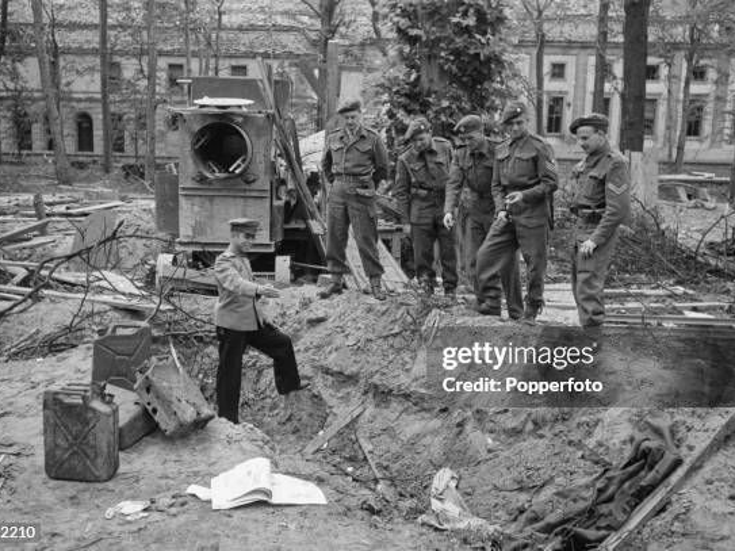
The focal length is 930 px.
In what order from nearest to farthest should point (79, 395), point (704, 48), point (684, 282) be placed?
1. point (79, 395)
2. point (684, 282)
3. point (704, 48)

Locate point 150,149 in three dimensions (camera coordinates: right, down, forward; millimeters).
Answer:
(-7447, -4329, 32005)

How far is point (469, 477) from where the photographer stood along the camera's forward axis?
7.28m

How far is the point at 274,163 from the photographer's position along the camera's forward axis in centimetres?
1303

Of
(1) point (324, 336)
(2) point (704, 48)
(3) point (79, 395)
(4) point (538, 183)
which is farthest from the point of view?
(2) point (704, 48)

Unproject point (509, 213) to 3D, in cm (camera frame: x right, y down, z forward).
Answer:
(129, -56, 850)

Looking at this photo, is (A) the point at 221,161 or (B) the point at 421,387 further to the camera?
(A) the point at 221,161

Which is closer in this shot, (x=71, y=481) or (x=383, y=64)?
(x=71, y=481)

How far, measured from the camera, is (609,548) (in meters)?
5.38

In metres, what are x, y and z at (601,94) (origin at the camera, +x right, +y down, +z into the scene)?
(8.32, -6.45, 33.36)

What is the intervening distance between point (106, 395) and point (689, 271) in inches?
362

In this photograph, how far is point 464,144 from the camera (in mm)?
9189

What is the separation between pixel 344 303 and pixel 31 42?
4013cm

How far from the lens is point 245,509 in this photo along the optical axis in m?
6.17

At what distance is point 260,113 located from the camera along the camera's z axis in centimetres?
1249

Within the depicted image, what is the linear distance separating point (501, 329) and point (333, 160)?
3.04m

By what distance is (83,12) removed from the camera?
157 ft

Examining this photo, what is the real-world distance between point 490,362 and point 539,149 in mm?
1956

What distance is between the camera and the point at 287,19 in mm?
48125

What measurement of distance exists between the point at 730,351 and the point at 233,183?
730cm

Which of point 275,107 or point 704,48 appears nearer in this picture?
point 275,107

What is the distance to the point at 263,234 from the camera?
1294 cm

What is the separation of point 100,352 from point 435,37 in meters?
7.65
